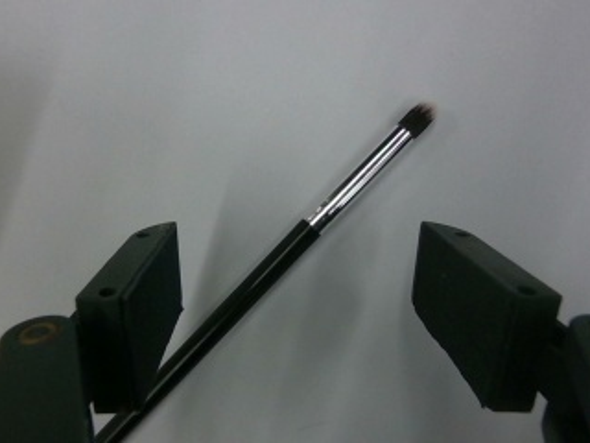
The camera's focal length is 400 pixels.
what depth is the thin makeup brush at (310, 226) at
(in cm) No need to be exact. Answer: 12 cm
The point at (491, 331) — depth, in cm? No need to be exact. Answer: 7 cm
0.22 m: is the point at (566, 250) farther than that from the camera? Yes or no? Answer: no
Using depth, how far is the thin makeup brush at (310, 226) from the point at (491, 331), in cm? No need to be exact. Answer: 6 cm
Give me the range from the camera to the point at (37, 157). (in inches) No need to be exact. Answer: 5 in
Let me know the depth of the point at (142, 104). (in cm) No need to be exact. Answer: 12 cm
